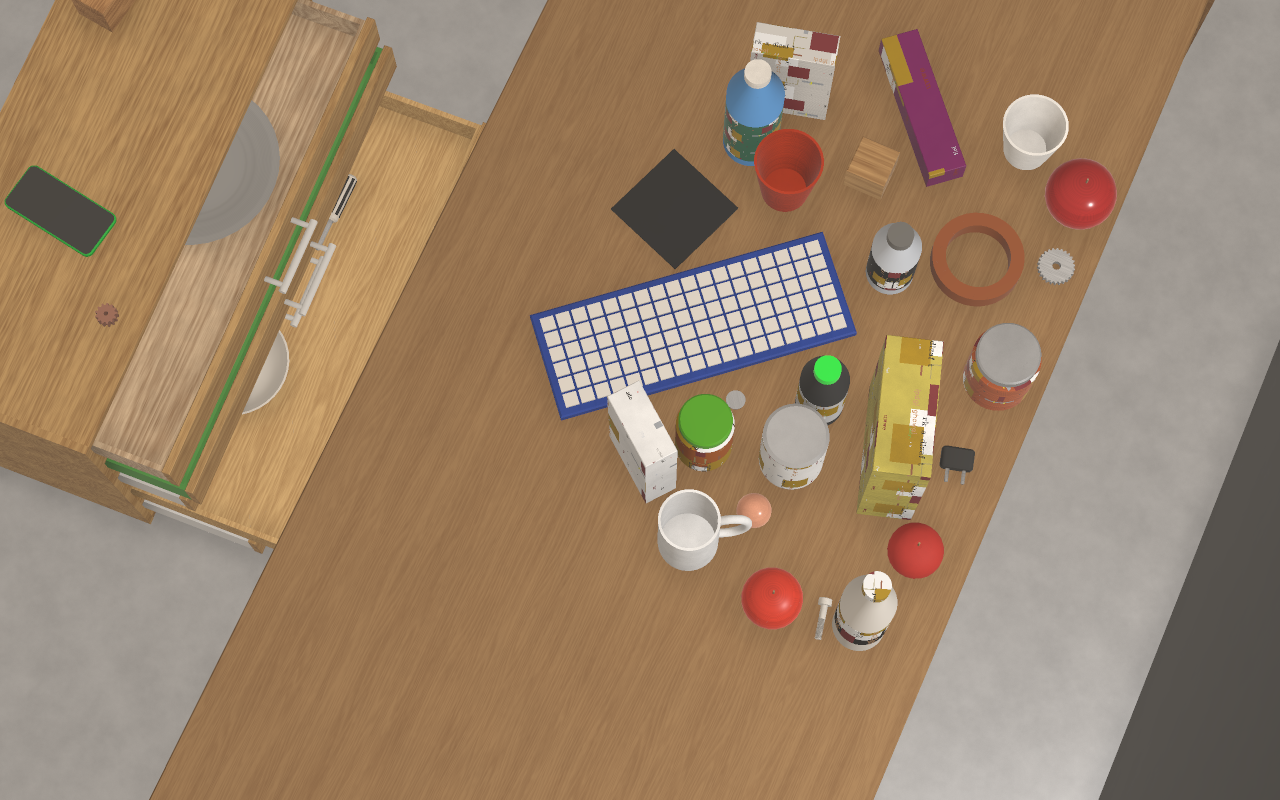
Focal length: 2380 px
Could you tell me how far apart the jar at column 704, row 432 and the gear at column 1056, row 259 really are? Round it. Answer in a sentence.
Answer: It comes to 0.5m.
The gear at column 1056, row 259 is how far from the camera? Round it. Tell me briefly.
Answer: 2.8m.
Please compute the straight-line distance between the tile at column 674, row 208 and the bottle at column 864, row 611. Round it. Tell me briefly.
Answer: Best guess: 0.6m.
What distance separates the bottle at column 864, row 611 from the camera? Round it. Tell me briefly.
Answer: Looks like 2.5m.
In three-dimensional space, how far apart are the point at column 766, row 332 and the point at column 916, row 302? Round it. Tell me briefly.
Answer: Roughly 0.2m.
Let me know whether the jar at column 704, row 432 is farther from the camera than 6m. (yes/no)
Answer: no
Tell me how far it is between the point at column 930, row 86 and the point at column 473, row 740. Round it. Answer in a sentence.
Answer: It comes to 0.9m.
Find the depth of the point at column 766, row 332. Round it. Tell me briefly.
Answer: Around 2.8m.
